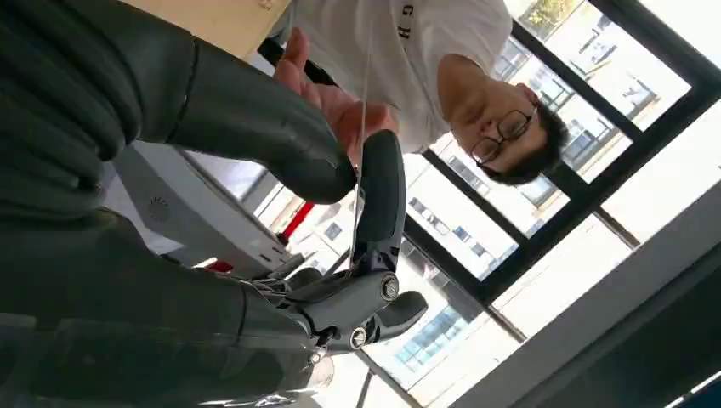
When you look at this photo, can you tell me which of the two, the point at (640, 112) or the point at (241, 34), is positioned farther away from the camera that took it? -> point at (640, 112)
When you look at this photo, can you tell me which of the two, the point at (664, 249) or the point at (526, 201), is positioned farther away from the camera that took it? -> point at (526, 201)
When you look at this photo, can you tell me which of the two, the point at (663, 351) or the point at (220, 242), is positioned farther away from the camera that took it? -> point at (663, 351)
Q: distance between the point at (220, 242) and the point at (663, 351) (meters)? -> 3.28
